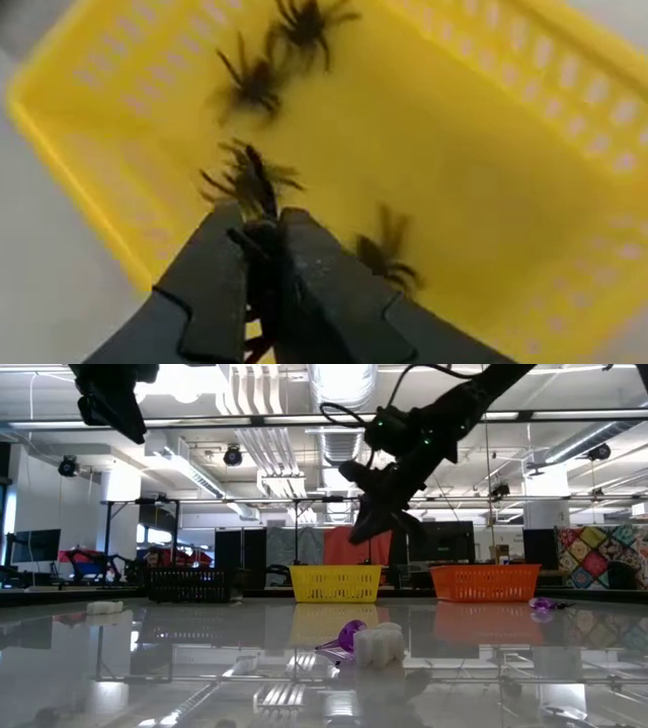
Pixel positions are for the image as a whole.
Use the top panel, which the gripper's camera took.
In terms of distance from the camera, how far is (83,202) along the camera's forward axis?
168mm

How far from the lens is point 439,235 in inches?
7.64

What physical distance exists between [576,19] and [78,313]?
18.6cm

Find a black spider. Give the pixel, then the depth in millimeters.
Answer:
(247,180), 212 millimeters

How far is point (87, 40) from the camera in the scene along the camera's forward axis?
184mm

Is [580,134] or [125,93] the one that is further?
[125,93]

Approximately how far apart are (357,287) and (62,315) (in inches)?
7.30

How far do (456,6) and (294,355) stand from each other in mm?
116

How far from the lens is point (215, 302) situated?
0.241 ft

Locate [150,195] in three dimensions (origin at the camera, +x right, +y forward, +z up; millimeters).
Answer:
(-53, 192, -4)

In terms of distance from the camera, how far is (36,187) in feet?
0.798

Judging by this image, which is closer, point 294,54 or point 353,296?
point 353,296

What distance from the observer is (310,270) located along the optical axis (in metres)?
0.085

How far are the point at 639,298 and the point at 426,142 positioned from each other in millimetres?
79

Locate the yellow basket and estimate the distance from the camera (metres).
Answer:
(609,122), 0.162 metres

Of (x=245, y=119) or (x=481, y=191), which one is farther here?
(x=245, y=119)

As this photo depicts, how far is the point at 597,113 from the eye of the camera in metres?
0.163

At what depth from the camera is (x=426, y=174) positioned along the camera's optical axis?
19.8cm

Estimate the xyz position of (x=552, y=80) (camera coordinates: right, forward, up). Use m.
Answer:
(0.054, 0.166, 0.025)
